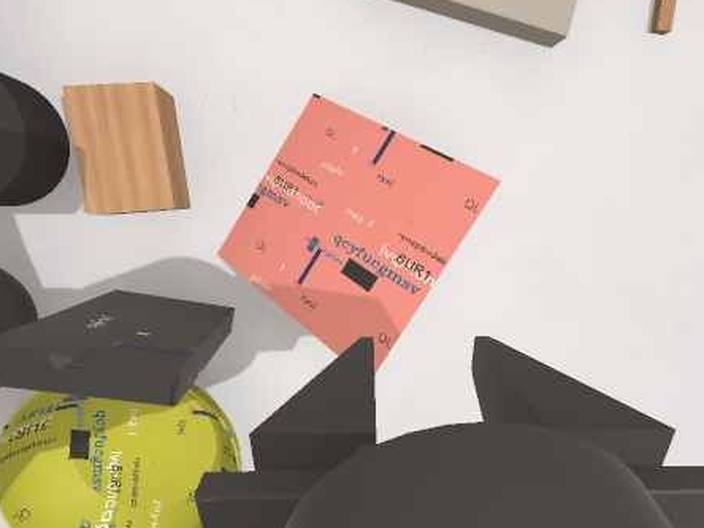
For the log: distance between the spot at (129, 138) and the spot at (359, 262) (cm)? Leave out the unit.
11.2

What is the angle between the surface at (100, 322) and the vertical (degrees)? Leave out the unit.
0

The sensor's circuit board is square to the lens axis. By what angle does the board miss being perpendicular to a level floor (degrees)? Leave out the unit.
82

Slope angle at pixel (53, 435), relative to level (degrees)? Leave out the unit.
44

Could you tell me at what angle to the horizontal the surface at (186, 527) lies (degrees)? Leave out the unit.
53

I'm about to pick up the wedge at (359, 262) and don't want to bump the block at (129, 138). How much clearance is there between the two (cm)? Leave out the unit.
2.2

